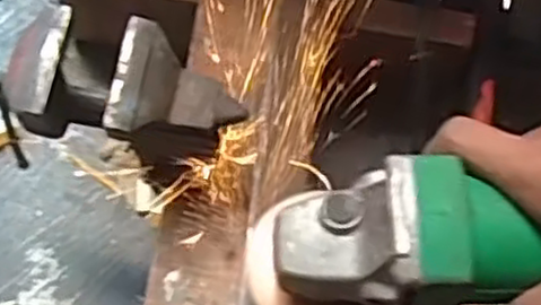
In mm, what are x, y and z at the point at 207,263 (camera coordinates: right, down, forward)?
(-35, 61, 450)

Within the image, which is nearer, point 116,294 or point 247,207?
point 247,207

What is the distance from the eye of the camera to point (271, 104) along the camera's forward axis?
1.549ft

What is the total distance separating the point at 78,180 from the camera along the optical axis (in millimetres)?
575

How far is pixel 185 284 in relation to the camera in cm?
44.5

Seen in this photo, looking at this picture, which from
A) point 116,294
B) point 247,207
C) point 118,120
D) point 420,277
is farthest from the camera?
point 116,294

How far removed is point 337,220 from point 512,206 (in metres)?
0.08

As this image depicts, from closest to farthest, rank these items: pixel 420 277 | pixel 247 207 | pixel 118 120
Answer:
pixel 420 277
pixel 118 120
pixel 247 207

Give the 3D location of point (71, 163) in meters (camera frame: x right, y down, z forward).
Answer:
(-0.142, 0.007, 0.578)

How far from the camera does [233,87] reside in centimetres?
49.0

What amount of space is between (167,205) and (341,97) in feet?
0.40

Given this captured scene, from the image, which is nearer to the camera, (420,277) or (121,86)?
(420,277)

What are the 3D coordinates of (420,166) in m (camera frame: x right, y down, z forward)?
(0.066, 0.007, 0.378)

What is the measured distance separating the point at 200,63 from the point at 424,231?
0.19m

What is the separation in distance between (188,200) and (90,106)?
7.4 cm

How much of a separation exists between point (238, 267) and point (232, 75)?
11.6cm

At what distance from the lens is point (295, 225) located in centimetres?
39.9

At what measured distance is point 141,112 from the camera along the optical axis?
401mm

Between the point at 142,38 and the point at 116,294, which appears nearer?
the point at 142,38

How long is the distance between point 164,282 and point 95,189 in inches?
6.07

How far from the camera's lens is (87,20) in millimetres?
604

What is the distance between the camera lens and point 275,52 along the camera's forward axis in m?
0.49

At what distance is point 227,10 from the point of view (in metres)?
0.51
